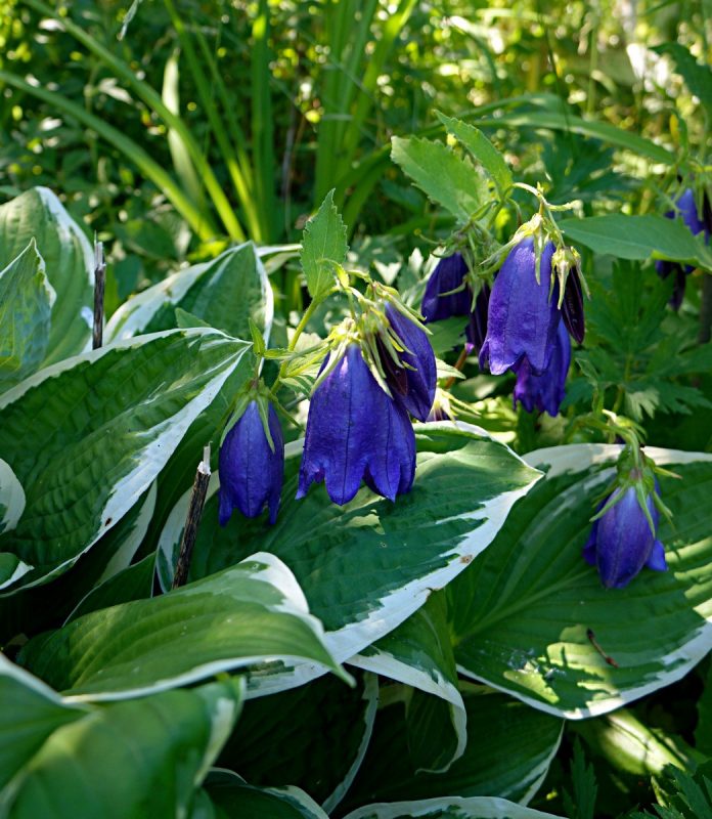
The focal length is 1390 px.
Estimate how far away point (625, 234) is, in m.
0.740
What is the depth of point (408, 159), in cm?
71.0
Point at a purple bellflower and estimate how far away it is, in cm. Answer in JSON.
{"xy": [356, 435], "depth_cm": 59.8}
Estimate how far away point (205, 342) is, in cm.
65.4
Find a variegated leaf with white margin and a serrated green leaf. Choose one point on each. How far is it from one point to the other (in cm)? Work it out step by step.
Variegated leaf with white margin: pixel (369, 539), depth ~ 63.5 cm
Serrated green leaf: pixel (322, 247), depth ~ 61.0 cm
Difference in the image plane ~ 13.2 cm
Depth difference = 63.5 - 61.0 = 2.5 cm
Total distance = sqrt(difference in the image plane**2 + depth difference**2) = sqrt(13.2**2 + 2.5**2) = 13.4 cm
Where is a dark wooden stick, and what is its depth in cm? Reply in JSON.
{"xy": [192, 519], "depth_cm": 62.5}
